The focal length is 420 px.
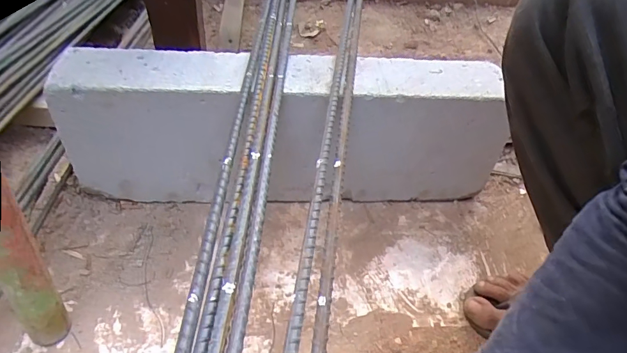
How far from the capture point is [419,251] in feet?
2.012

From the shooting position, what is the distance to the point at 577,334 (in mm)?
276

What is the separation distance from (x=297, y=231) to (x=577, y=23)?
1.385 ft

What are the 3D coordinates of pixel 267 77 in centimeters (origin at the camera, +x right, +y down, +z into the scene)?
(-5.8, -12.3, 52.8)

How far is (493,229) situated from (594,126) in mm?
344

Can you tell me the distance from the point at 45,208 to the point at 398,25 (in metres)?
0.938

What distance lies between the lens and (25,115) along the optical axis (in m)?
0.719

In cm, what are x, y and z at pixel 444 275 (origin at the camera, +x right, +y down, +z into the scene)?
(18.1, 13.6, 58.7)

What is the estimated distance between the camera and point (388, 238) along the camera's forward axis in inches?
24.68

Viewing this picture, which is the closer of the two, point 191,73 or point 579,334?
point 579,334

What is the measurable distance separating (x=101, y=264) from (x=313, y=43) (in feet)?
2.483

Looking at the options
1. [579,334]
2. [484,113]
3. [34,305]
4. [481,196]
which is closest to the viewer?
[579,334]

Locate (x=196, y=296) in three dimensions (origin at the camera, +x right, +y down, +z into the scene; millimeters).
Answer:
(-88, 90, 318)

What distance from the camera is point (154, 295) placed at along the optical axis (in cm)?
53.2

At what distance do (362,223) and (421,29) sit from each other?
0.713m

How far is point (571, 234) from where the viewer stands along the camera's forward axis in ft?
1.002

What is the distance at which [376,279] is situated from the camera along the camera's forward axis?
0.573 metres

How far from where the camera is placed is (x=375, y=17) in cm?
114.3

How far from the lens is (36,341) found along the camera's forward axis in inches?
18.82

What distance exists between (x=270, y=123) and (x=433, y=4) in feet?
3.127

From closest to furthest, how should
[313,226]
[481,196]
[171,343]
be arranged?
[313,226], [171,343], [481,196]

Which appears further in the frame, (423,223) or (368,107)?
(423,223)

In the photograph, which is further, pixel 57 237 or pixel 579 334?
pixel 57 237
